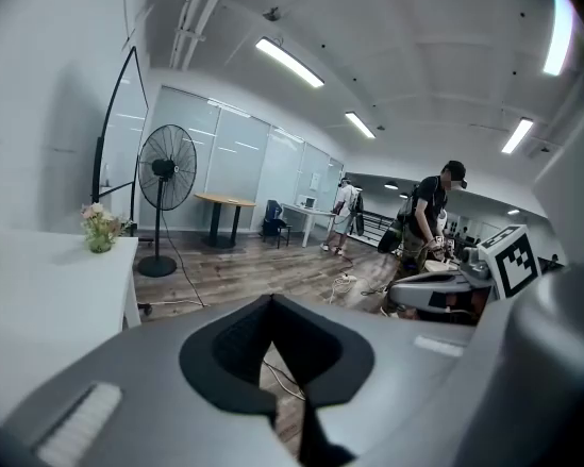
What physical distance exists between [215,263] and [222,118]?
2468 millimetres

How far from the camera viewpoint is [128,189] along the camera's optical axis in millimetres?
1648

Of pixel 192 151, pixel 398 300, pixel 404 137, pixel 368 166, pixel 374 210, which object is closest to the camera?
pixel 398 300

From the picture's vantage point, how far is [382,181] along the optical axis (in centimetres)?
542.3

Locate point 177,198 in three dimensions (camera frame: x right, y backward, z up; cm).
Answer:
(-110.1, -128.7, 32.3)

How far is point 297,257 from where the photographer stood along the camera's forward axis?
2.710 m

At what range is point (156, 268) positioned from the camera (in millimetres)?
1280

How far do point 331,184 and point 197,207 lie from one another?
3997 mm

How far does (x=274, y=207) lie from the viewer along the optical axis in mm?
3094

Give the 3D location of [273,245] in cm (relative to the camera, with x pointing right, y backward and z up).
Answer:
(-34.0, -303.0, -22.5)

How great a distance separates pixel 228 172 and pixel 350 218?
2.566m

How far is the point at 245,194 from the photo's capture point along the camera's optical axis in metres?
3.081

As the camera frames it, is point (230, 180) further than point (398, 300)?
Yes

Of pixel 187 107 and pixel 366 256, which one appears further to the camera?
pixel 366 256

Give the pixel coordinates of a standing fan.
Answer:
(164, 204)

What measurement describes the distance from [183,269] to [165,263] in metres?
0.214

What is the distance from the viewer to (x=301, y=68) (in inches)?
64.10

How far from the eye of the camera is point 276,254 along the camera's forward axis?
2636mm
